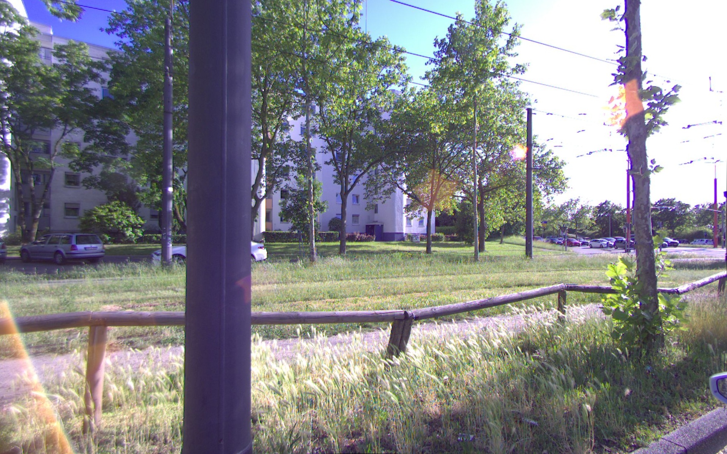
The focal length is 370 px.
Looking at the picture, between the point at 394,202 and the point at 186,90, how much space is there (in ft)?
165

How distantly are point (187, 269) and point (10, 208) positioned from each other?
3038 cm

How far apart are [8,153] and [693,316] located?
4279cm

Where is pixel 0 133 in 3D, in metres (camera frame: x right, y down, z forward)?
(-24.48, -6.21, 24.95)

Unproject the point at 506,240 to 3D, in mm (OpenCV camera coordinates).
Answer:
(20847, 1595, 55345)

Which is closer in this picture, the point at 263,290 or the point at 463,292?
the point at 263,290

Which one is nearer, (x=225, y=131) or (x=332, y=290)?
(x=225, y=131)

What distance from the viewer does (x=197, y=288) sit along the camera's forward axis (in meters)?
8.98

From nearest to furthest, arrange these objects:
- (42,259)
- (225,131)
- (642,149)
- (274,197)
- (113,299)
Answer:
(225,131) < (642,149) < (113,299) < (42,259) < (274,197)

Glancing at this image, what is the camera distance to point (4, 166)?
29.5 meters

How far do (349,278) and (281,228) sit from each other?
105 ft

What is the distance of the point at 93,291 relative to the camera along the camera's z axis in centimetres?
815

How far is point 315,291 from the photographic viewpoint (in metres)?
8.57

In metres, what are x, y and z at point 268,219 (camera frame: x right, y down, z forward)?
(-12.02, -1.20, 45.73)

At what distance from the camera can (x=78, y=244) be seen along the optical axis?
57.4ft

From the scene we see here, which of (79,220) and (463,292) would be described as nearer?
(463,292)

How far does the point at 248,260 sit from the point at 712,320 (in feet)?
42.4

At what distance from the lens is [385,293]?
842 cm

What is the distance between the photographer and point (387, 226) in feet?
170

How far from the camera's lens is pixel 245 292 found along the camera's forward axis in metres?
7.95

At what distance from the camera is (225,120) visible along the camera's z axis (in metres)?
1.85

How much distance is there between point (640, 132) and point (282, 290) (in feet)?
22.5

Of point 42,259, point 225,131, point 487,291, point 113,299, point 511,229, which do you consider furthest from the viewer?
point 511,229
